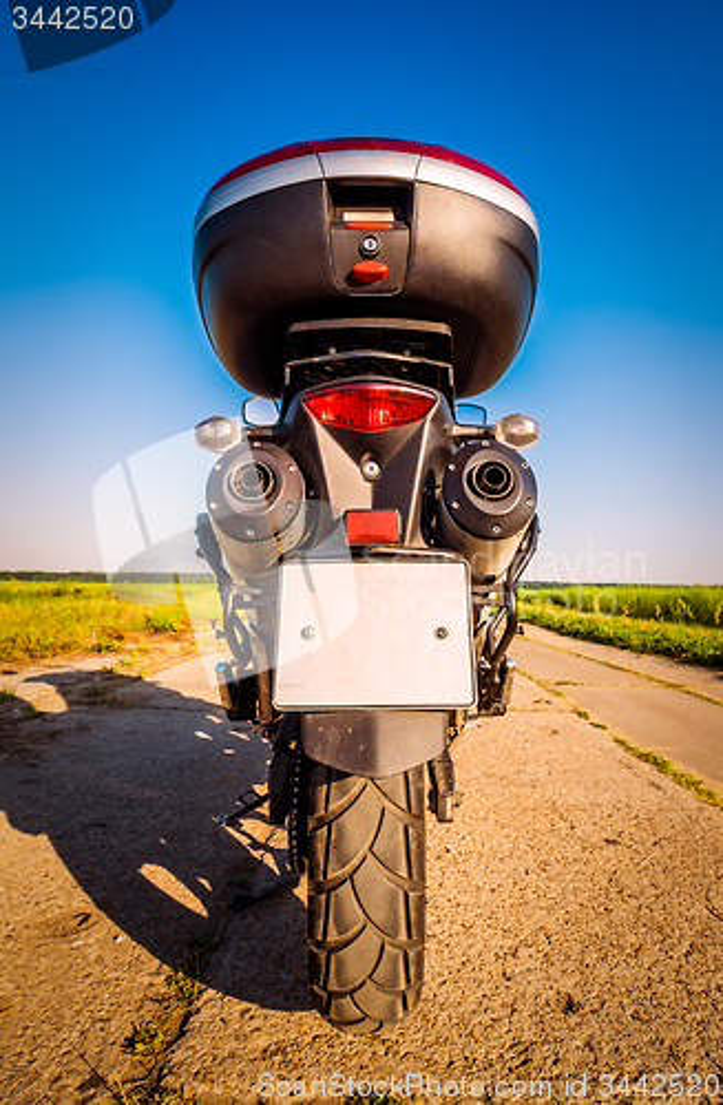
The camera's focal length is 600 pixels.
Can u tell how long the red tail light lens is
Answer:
201 mm.
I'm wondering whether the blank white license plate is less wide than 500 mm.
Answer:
Yes.
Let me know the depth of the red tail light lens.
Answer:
933 mm.
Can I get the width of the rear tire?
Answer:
143 mm.
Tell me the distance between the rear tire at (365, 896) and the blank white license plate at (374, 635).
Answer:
329 mm.
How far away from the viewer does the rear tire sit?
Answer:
759 mm.
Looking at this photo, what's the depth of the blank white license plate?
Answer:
775 mm.
